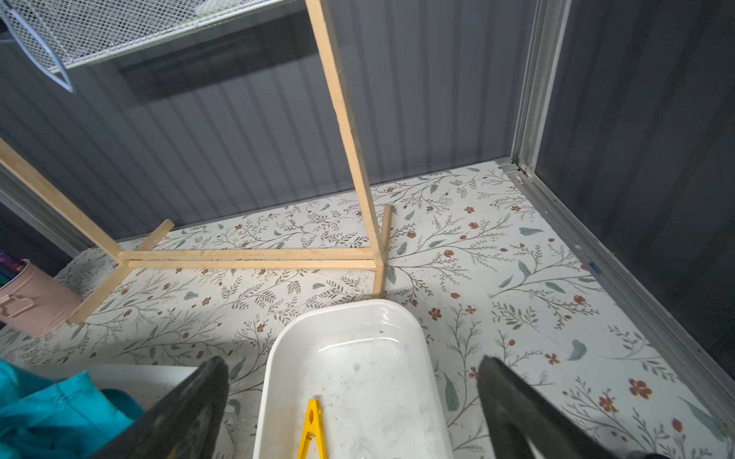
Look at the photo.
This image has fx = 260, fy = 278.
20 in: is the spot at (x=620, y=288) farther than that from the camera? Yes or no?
No
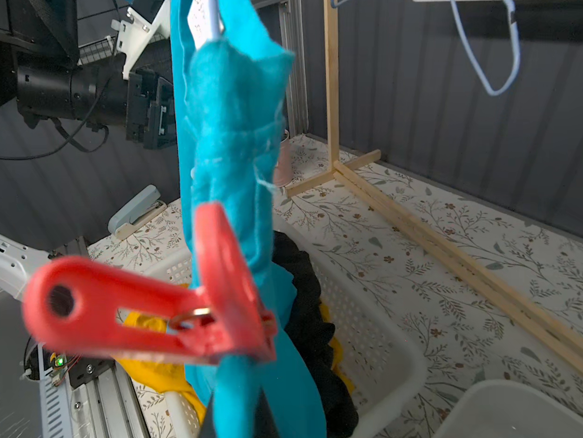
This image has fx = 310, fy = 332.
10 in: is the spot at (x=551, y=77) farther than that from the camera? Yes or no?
Yes
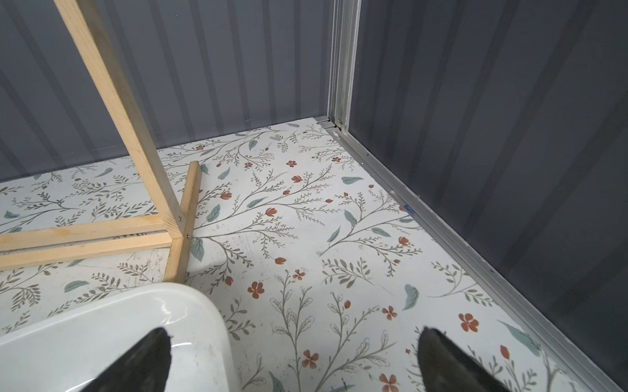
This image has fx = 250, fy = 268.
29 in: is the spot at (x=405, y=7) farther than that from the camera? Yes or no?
No
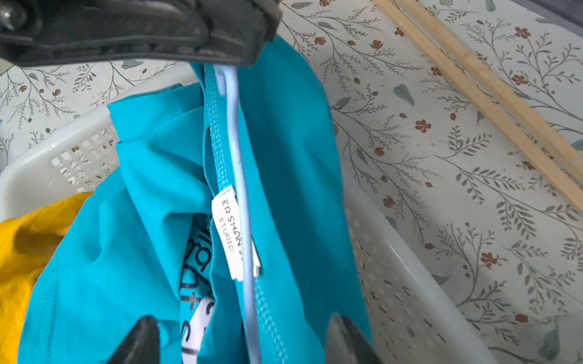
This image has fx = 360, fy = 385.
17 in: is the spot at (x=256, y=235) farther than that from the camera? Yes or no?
No
